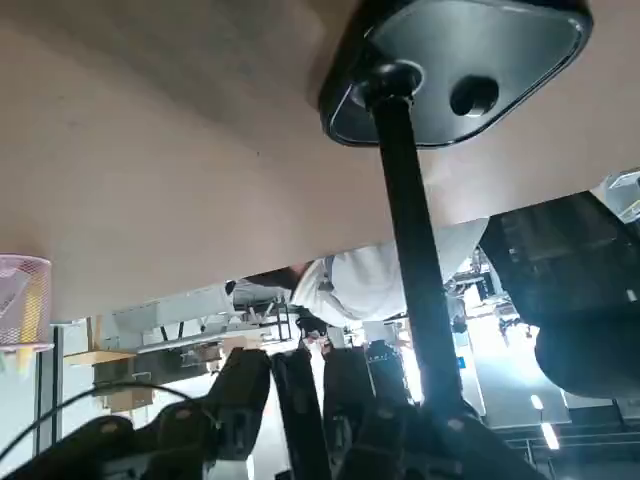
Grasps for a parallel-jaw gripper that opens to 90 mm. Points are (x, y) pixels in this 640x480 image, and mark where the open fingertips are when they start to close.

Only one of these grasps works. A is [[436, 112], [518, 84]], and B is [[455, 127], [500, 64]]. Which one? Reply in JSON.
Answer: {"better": "B", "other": "slips"}

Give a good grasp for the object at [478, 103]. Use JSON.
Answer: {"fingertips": [[459, 124], [496, 68]]}

